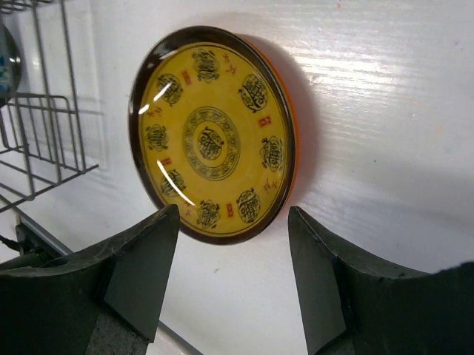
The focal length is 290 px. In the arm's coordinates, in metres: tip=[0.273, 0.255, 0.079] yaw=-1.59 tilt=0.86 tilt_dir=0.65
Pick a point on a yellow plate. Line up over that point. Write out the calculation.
Yellow plate: pixel (212, 134)
Going straight down, the gripper lands at: (274, 193)
Error right in the picture ≈ -0.054 m
Error up in the picture ≈ 0.033 m
Picture right, in the arm's axes = (cos(yaw), sin(yaw)) = (cos(-1.59), sin(-1.59)) = (-0.019, -1.000)
Picture up, in the arm's axes = (-sin(yaw), cos(yaw)) = (1.000, -0.019)
Move = error right × picture right + error up × picture up = -0.054 × (-0.019, -1.000) + 0.033 × (1.000, -0.019) = (0.034, 0.053) m
New position = tip + move = (0.273, 0.255) + (0.034, 0.053) = (0.307, 0.308) m
Distance to move = √(0.034² + 0.053²) = 0.063 m
Lined up to begin with (within 0.02 m)? 0.063 ≥ 0.02, so no
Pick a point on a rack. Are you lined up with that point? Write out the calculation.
Rack: pixel (41, 140)
Going straight down, the gripper lands at: (274, 193)
Error right in the picture ≈ -0.360 m
Error up in the picture ≈ 0.008 m
Picture right, in the arm's axes = (cos(yaw), sin(yaw)) = (cos(-1.59), sin(-1.59)) = (-0.019, -1.000)
Picture up, in the arm's axes = (-sin(yaw), cos(yaw)) = (1.000, -0.019)
Move = error right × picture right + error up × picture up = -0.360 × (-0.019, -1.000) + 0.008 × (1.000, -0.019) = (0.015, 0.360) m
New position = tip + move = (0.273, 0.255) + (0.015, 0.360) = (0.288, 0.615) m
Distance to move = √(0.015² + 0.360²) = 0.360 m
Lined up (within 0.02 m)? 0.360 ≥ 0.02, so no
